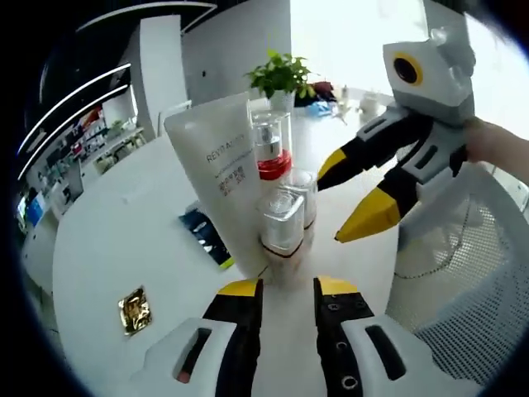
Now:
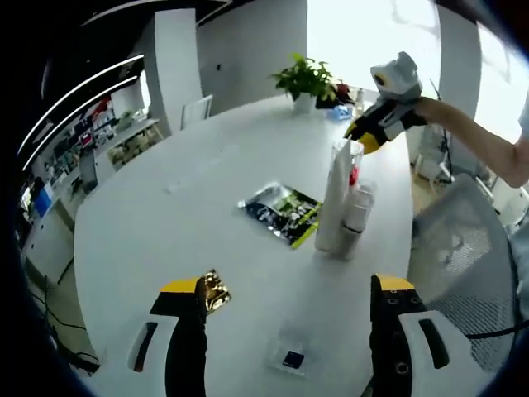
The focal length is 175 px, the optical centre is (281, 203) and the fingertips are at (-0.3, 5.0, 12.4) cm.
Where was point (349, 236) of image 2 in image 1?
[272, 259]
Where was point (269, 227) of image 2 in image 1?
[201, 241]
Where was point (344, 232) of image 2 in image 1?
[265, 254]
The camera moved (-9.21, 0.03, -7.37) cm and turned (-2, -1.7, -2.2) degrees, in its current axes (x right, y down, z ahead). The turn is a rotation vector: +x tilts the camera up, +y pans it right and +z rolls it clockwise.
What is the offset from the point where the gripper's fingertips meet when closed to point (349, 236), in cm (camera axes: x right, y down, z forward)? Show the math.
In image 1: (272, 259)
Lens distortion: small
Without the rotation = (272, 259) rotated by (2, 1.7, 2.2) degrees = (275, 252)
Parallax in x = 275 − 349 = -74 px
Pixels from centre = 275 − 281 = -6 px
Depth = (focal length × move right − pixels from centre × move ahead) ÷ parallax = (175 × (-9.21) − (-6) × (-7.37)) ÷ (-74) = (-1611.75 − 44.22) ÷ (-74) = -1655.97 ÷ (-74) = 22.4 cm
Right of the camera ≈ 9.2 cm
Down from the camera ≈ 4.5 cm
From the fingertips = (right, down, depth) − fingertips = (9.2, 4.5, 22.4) − (-0.3, 5.0, 12.4) = (9.5, -0.5, 10.0) cm
Between the fingers? no
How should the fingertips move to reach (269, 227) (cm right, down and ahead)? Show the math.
In image 1: (201, 241)
Lens distortion: too large to triangulate
Estimated depth ≈ 31.8 cm
Right of the camera = (x − centre x) × depth ÷ focal length = (269 − 281) × 31.8 ÷ 175 = -2.2 cm
Down from the camera = (y − centre y) × depth ÷ focal length = (227 − 203) × 31.8 ÷ 175 = 4.4 cm
From the fingertips = (right, down, depth) − fingertips = (-2.2, 4.4, 31.8) − (-0.3, 5.0, 12.4) = (-1.9, -0.6, 19.4) cm
Between the fingers? no
